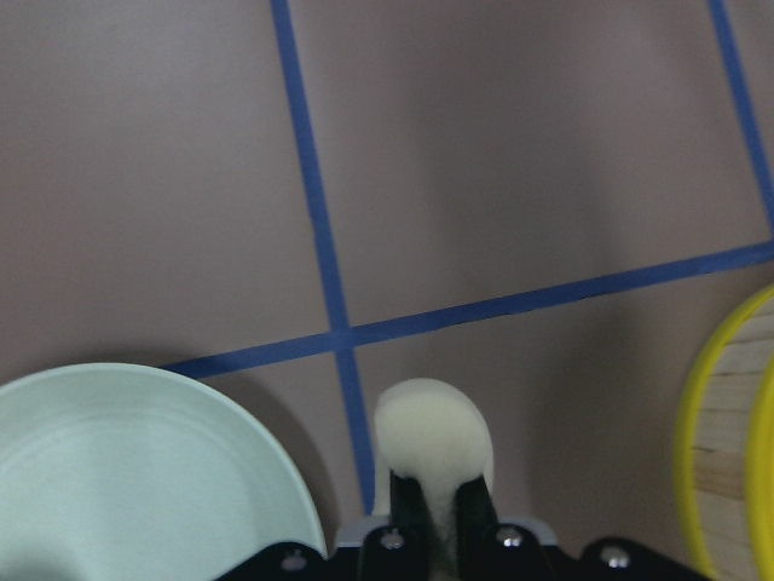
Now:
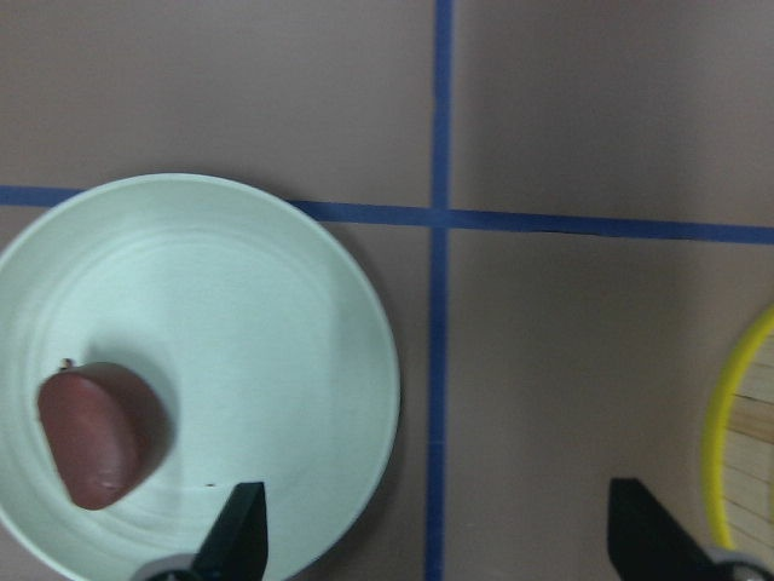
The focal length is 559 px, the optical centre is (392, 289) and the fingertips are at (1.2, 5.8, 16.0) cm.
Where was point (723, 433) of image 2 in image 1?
[693, 495]
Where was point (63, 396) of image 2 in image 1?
out of view
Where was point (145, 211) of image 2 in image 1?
[31, 413]
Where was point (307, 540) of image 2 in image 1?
out of view
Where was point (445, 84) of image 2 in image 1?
[321, 206]
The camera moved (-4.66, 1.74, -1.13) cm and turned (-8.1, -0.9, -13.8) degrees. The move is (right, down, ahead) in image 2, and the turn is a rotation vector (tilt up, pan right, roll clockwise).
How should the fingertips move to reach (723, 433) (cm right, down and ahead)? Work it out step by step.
Same point in image 1: (693, 495)
Lens distortion: small
Without the rotation = (693, 495) rotated by (8.1, 0.9, 13.8) degrees = (643, 474)
Parallax in x = 643 - 723 = -80 px
Pixels from centre = 643 - 392 = 251 px
Depth = (focal length · move right - pixels from centre · move ahead) / parallax = (559 · (-4.66) - 251 · (-1.13)) / (-80) = (-2604.94 - (-283.63)) / (-80) = -2321.31 / (-80) = 29.0 cm
Right of the camera = (x - centre x) · depth / focal length = (723 - 392) · 29.0 / 559 = 17.2 cm
Down from the camera = (y - centre y) · depth / focal length = (433 - 289) · 29.0 / 559 = 7.5 cm
From the fingertips = (right, down, depth) - fingertips = (17.2, 7.5, 29.0) - (1.2, 5.8, 16.0) = (16.0, 1.7, 13.0) cm
Between the fingers? no
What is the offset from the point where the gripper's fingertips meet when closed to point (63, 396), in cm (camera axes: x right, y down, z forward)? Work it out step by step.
Same point in image 1: out of view, so can't triangulate
Estimated depth ≈ 24.0 cm
Right of the camera = (x - centre x) · depth / focal length = (63 - 392) · 24.0 / 559 = -14.1 cm
Down from the camera = (y - centre y) · depth / focal length = (396 - 289) · 24.0 / 559 = 4.6 cm
From the fingertips = (right, down, depth) - fingertips = (-14.1, 4.6, 24.0) - (1.2, 5.8, 16.0) = (-15.3, -1.2, 8.0) cm
Between the fingers? no
